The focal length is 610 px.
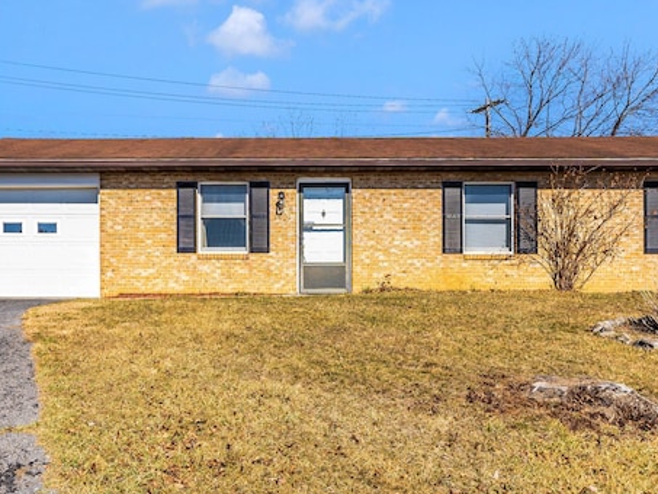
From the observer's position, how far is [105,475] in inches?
157

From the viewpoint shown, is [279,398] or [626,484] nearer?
[626,484]

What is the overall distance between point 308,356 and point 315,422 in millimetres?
1948

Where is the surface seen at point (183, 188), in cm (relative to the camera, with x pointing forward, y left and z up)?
(1214, 281, 116)

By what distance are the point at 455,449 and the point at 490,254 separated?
8.20 m

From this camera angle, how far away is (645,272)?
1181cm

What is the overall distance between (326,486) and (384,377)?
7.20 feet

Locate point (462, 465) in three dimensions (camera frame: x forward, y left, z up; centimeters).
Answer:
(400, -87, -142)

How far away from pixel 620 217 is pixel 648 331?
477 cm

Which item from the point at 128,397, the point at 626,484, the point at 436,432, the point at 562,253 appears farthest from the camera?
the point at 562,253

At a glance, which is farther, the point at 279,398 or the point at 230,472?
the point at 279,398

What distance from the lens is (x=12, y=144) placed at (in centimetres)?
1459

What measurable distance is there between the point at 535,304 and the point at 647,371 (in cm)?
369

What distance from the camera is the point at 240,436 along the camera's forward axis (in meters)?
4.54

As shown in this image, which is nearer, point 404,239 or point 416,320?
point 416,320

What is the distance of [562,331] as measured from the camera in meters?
7.66

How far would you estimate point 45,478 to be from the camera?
156 inches

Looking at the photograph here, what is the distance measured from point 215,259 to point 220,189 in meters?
1.37

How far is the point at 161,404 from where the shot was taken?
5.24 metres

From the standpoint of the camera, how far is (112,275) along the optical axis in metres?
12.4

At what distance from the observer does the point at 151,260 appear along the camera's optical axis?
12302 millimetres

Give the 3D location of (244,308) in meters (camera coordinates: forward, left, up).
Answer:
(9.74, 1.29, -0.95)

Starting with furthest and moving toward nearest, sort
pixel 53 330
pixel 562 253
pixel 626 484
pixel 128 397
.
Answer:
pixel 562 253 > pixel 53 330 > pixel 128 397 > pixel 626 484
